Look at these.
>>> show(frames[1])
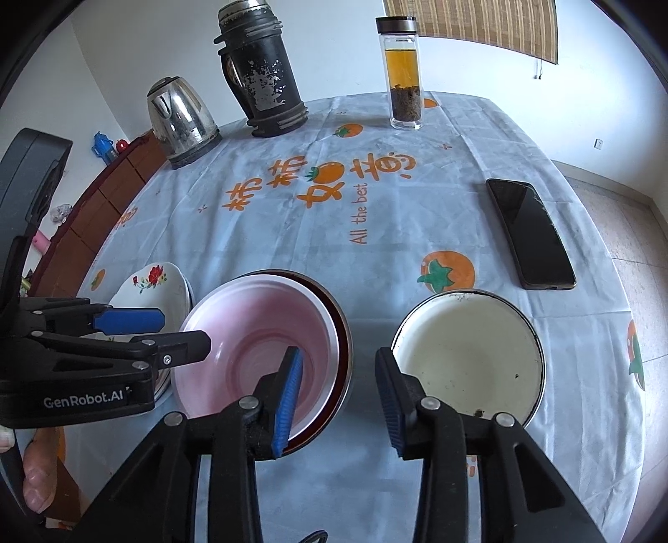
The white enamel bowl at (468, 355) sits 18 cm from the camera.
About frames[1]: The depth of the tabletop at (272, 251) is 28 cm.
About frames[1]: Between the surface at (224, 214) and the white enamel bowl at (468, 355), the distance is 35 cm.
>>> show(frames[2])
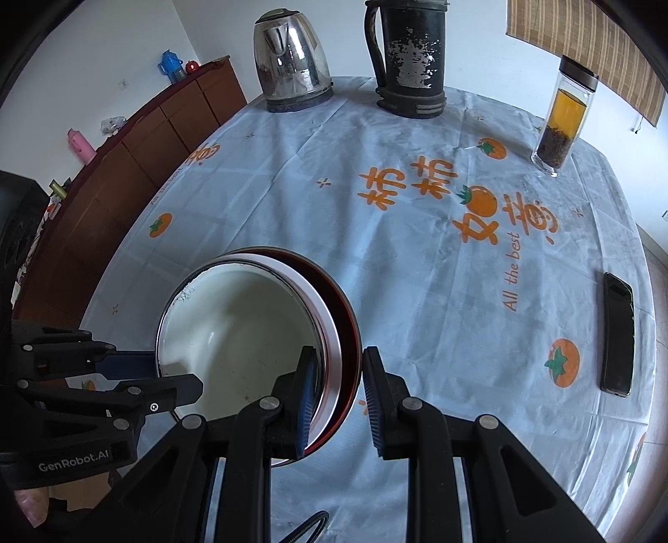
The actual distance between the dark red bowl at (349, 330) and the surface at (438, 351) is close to 14 cm.
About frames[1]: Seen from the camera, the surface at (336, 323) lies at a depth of 15 cm.
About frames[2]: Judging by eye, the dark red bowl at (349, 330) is 12 cm from the camera.
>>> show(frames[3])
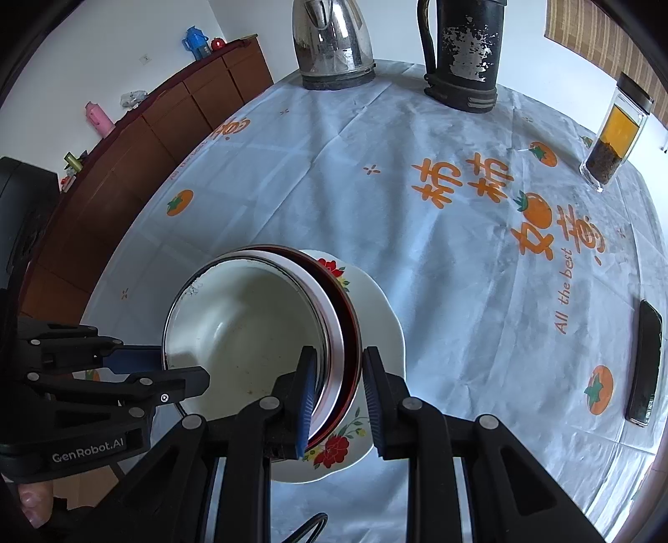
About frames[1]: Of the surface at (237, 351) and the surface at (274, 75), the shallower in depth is the surface at (237, 351).
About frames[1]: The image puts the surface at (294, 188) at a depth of 33 cm.
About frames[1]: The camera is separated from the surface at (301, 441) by 12 cm.
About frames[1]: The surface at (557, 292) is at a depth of 18 cm.
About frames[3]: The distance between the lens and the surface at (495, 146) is 28 cm.
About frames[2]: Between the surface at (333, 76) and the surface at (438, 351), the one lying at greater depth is the surface at (333, 76).
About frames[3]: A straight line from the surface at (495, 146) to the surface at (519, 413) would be 34 cm long.
